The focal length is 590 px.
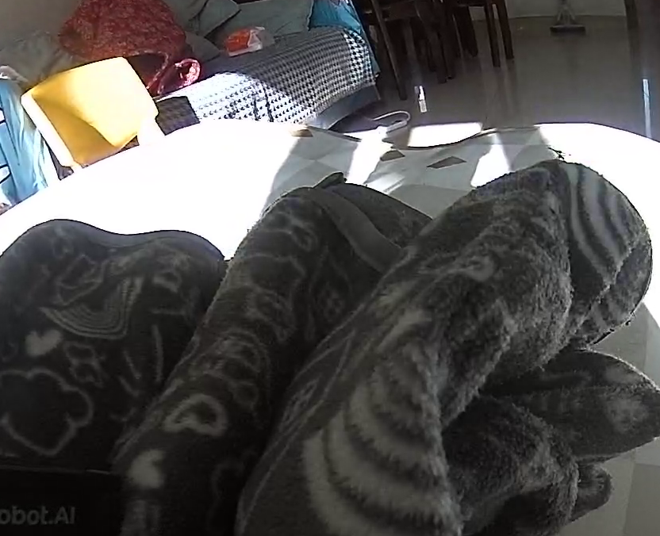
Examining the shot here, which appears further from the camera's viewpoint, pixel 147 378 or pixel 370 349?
pixel 147 378

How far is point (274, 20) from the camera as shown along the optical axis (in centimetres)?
195.0

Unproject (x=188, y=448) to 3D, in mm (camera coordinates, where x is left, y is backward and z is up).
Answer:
(27, -106, -33)

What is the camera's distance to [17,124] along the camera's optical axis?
0.76 meters

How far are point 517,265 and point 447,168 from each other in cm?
56.8

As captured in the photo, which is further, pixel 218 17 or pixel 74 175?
pixel 218 17

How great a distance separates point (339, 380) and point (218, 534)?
4.3 cm

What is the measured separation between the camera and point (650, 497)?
0.21m

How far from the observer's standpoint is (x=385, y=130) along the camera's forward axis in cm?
180.8

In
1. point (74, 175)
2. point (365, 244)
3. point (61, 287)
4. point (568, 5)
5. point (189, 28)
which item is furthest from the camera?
point (568, 5)

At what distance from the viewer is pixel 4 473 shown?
0.08 m

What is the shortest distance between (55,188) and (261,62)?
3.037 ft

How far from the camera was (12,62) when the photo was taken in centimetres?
131.5

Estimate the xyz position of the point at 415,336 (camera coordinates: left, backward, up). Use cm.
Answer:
(-1.2, -8.6, -1.0)

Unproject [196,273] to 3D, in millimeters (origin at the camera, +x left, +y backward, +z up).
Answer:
(46, -201, -1)

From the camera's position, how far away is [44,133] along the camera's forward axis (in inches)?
30.92

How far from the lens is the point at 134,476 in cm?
10.1

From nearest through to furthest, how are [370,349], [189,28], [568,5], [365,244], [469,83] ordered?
1. [370,349]
2. [365,244]
3. [189,28]
4. [469,83]
5. [568,5]

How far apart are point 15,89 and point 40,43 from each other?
80.2 centimetres

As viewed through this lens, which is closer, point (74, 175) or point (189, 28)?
point (74, 175)

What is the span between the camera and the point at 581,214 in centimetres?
11.7

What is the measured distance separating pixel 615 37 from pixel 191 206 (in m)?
3.71

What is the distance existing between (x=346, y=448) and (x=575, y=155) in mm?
656
